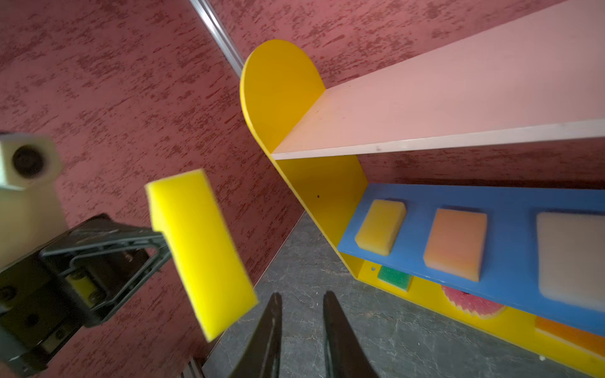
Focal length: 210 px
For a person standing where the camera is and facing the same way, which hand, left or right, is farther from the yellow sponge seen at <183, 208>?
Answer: right
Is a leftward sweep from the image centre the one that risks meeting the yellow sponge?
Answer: yes
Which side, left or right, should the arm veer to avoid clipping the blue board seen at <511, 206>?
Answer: left
